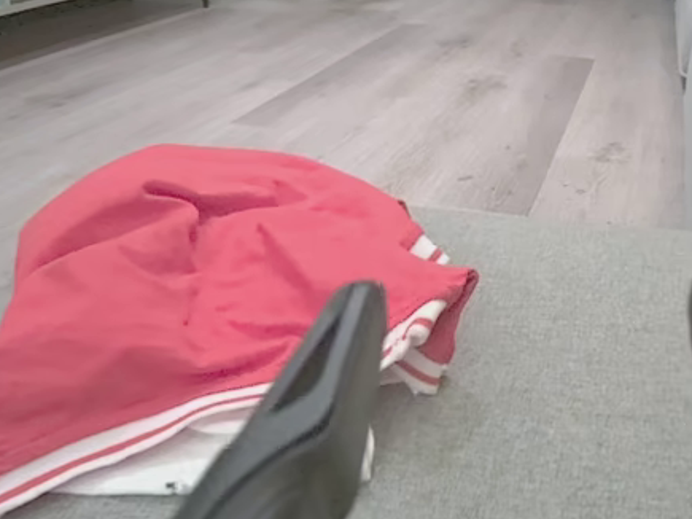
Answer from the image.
Can you estimate how far the spot at column 430, row 105 is from the spot at column 108, row 62?
[a] 94 cm
[b] 45 cm
a
Can you estimate how far the spot at column 296, row 23 is from the spot at column 112, row 35?
[a] 27 cm
[b] 58 cm
b
Can you estimate how far the spot at column 266, row 217 is from the spot at column 143, row 327?
[a] 10 cm
[b] 6 cm
a
